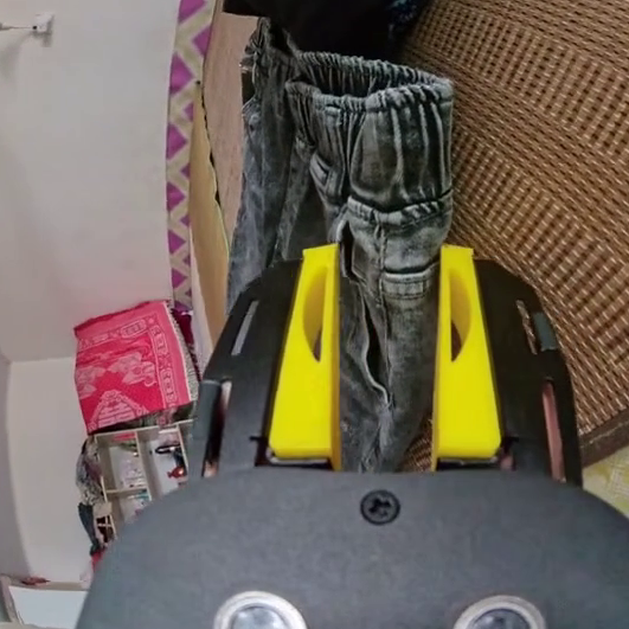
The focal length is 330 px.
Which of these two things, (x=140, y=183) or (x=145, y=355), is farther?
(x=145, y=355)

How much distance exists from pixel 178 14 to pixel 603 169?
5.724 ft

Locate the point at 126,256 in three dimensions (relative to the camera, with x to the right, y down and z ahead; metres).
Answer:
(-1.325, -0.341, 2.183)

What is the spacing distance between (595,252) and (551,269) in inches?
0.98

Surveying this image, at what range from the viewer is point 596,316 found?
11.7 centimetres

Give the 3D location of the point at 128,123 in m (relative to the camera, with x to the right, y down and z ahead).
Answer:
(-1.024, -0.907, 1.459)

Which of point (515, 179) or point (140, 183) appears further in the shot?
point (140, 183)

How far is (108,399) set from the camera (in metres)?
2.322

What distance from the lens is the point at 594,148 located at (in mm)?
97

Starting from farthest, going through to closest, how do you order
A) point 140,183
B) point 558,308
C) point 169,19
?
point 140,183, point 169,19, point 558,308

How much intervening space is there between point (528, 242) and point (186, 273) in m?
2.598

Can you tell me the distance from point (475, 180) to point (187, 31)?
1.679 metres

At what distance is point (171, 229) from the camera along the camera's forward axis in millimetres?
2123

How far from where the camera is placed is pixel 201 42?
1204 millimetres

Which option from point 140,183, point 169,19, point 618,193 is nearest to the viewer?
point 618,193

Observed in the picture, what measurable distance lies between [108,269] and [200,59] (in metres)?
1.562

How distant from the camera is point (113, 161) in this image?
1.601 meters

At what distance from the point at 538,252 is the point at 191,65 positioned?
1768 mm

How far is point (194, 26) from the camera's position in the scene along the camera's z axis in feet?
3.718

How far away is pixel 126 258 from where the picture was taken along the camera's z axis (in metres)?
2.199

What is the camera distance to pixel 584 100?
93 mm

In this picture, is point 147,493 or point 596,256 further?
point 147,493

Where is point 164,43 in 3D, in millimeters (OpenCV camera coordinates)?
(-780, -1166, 1167)
